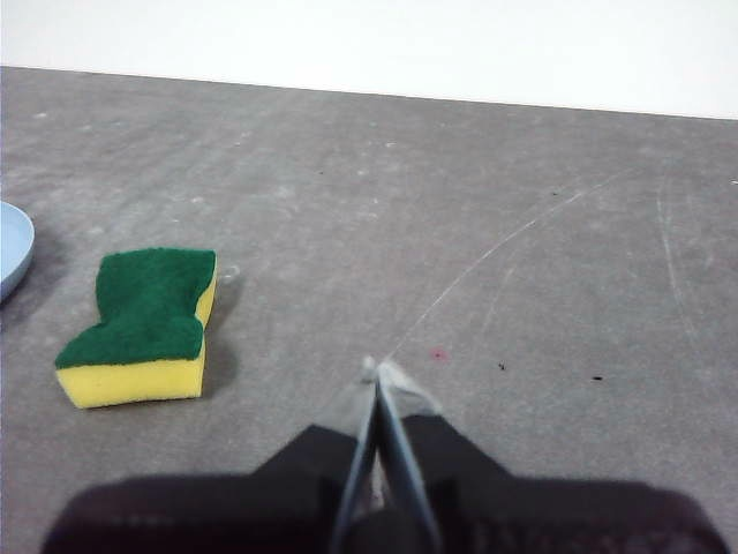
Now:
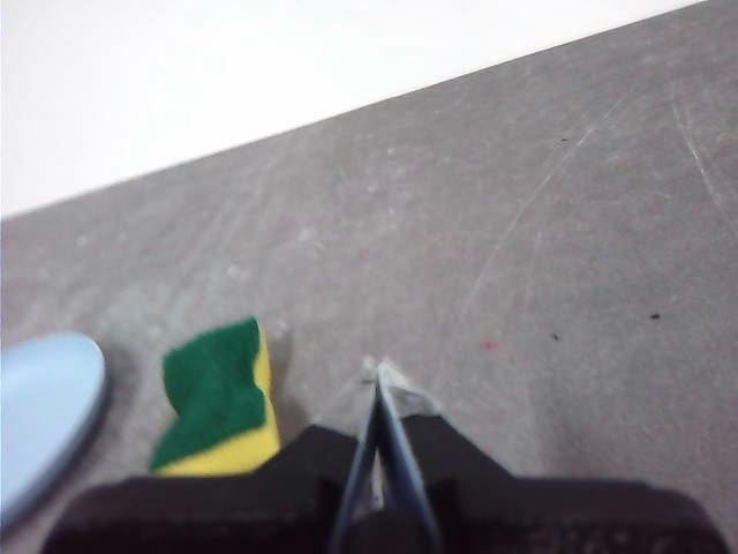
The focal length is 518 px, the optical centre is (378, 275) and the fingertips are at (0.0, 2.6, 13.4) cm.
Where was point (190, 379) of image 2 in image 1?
[127, 289]
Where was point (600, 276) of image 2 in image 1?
[557, 326]
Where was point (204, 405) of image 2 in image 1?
[136, 319]
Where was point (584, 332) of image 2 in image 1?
[529, 372]
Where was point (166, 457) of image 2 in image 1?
[79, 358]
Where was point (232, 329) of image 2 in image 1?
[187, 255]
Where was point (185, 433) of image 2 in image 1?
[106, 340]
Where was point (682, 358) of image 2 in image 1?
[612, 423]
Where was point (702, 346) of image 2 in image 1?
[633, 418]
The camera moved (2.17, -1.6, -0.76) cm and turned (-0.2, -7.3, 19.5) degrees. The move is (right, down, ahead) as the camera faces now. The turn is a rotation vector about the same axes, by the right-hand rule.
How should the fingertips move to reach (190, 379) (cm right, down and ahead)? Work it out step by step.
In image 1: (127, 289)
Lens distortion: small
Corrected for the turn = (127, 289) rotated by (0.2, 7.3, -19.5) degrees = (221, 355)
Disparity in x = 221 - 190 = 31 px
Pixels from centre = 221 - 378 = -157 px
Depth = (focal length * move right - pixels from centre * move ahead) / disparity = (518 * 2.17 - (-157) * (-0.76)) / 31 = (1124.06 - 119.32) / 31 = 1004.74 / 31 = 32.4 cm
Right of the camera = (x - centre x) * depth / focal length = (190 - 378) * 32.4 / 518 = -11.8 cm
Down from the camera = (y - centre y) * depth / focal length = (379 - 275) * 32.4 / 518 = 6.5 cm
Offset = (right, down, depth) - fingertips = (-11.8, 6.5, 32.4) - (0.0, 2.6, 13.4) = (-11.8, 3.9, 19.0) cm
Between the fingers? no
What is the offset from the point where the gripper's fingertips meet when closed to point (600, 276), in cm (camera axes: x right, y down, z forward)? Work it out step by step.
In image 1: (557, 326)
Lens distortion: small
Corrected for the turn = (557, 326) rotated by (0.2, 7.3, -19.5) degrees = (640, 249)
Disparity in x = 640 - 600 = 40 px
Pixels from centre = 640 - 378 = 262 px
Depth = (focal length * move right - pixels from centre * move ahead) / disparity = (518 * 2.17 - 262 * (-0.76)) / 40 = (1124.06 - (-199.12)) / 40 = 1323.18 / 40 = 33.1 cm
Right of the camera ≈ 14.0 cm
Down from the camera ≈ 0.0 cm
Offset = (right, down, depth) - fingertips = (14.0, 0.0, 33.1) - (0.0, 2.6, 13.4) = (14.0, -2.6, 19.7) cm
Between the fingers? no
